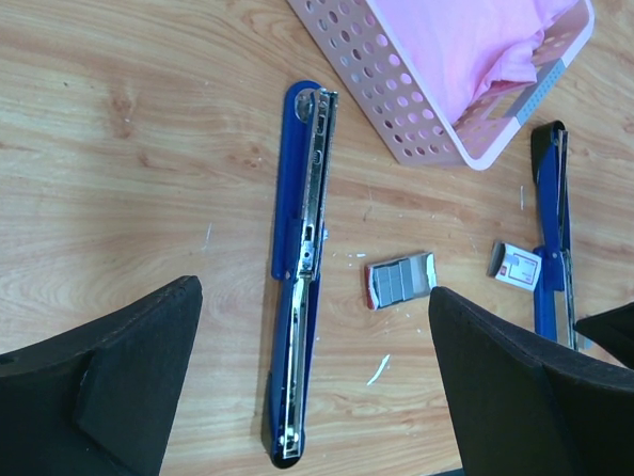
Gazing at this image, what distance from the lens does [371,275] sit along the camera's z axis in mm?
357

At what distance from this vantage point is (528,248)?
0.469 m

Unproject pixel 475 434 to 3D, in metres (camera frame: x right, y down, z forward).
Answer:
(0.040, 0.050, 0.105)

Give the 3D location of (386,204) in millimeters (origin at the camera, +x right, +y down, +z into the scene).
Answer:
(62, -30, 370)

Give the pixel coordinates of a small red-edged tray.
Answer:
[400,280]

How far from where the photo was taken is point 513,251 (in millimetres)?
437

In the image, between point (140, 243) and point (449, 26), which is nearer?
point (140, 243)

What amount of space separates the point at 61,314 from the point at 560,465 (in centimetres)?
27.2

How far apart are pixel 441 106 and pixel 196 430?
0.315m

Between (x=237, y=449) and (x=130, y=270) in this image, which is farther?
(x=237, y=449)

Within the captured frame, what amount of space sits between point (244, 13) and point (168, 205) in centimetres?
15.0

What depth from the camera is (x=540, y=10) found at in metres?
0.349

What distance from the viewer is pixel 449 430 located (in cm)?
42.4

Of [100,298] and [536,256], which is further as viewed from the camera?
[536,256]

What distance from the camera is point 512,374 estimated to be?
0.086 m

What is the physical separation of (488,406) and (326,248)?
24.9 centimetres

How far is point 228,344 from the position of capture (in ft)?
1.006

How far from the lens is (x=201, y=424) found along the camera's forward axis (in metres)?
0.299
